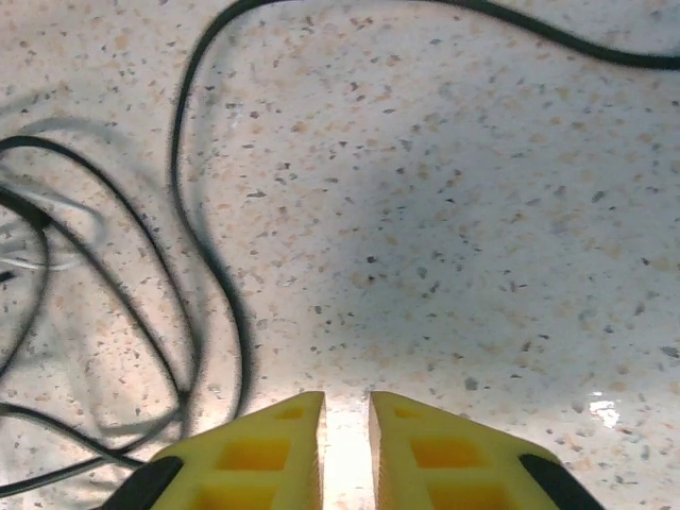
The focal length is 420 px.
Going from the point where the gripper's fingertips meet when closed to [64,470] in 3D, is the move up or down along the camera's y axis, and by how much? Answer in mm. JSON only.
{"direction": "down", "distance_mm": 38}

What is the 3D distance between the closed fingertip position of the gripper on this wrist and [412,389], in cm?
3.1

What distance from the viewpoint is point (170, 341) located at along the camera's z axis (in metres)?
0.130

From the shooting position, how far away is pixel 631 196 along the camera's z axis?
0.103 metres

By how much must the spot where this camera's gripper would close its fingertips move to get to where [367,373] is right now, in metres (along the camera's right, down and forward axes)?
(0.006, -0.002, 0.027)

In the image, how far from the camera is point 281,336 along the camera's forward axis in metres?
0.123

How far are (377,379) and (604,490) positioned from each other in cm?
6.7

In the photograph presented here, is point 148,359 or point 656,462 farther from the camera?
point 148,359

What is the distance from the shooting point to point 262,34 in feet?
0.382

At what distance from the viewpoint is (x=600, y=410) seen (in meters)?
0.109

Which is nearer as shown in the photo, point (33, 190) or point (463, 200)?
point (463, 200)

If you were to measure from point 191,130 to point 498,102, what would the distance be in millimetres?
87

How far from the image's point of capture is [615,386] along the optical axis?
10.8 cm

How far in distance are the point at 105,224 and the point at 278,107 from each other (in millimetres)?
67

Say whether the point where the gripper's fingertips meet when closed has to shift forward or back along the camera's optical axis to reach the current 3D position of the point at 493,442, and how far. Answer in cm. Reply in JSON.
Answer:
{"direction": "back", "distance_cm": 2.5}

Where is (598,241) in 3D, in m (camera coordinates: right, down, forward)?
(0.066, -0.005, 0.106)

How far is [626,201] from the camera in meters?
0.104

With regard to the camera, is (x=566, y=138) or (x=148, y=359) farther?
(x=148, y=359)

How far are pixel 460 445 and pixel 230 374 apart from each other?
0.079m

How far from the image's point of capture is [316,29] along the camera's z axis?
11.4 centimetres

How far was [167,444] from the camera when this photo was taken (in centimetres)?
13.4

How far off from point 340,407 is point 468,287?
0.051 m

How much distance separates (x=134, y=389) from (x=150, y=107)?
89 millimetres

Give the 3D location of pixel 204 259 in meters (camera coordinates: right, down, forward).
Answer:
(-0.041, 0.000, 0.125)

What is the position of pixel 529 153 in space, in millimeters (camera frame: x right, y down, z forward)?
(49, -27, 107)
